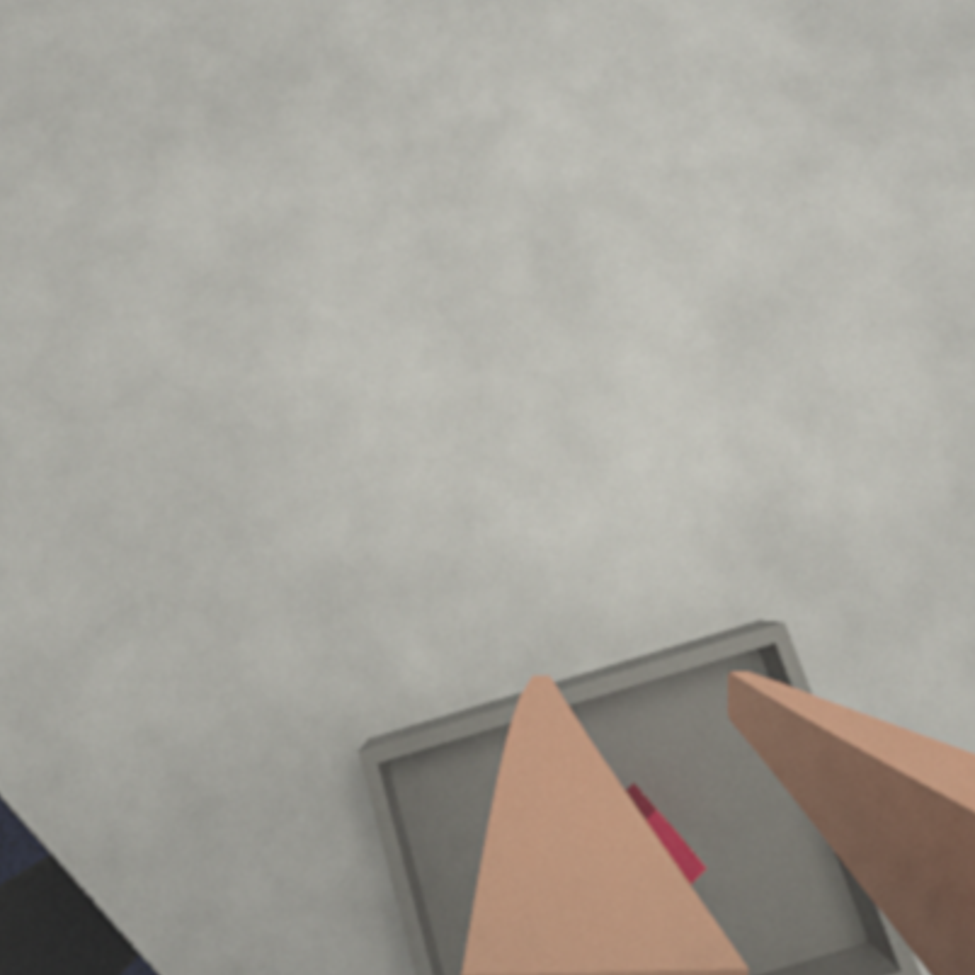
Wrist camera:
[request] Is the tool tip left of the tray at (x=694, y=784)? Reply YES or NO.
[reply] YES
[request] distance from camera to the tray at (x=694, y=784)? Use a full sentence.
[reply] Along the camera's viewing axis, the tray at (x=694, y=784) is 284 mm out.
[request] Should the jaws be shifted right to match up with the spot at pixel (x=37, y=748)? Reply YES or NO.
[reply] NO
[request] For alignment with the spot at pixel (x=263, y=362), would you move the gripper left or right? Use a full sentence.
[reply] In this image, the spot at pixel (x=263, y=362) sits on the gripper's left.
